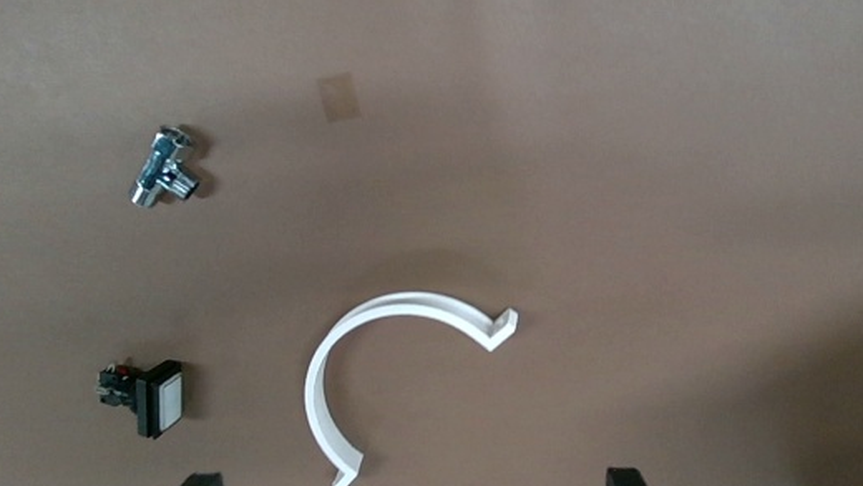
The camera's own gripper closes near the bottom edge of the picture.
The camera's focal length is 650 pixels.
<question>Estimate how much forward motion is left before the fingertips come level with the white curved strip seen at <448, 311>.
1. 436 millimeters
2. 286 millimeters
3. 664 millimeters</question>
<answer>2</answer>
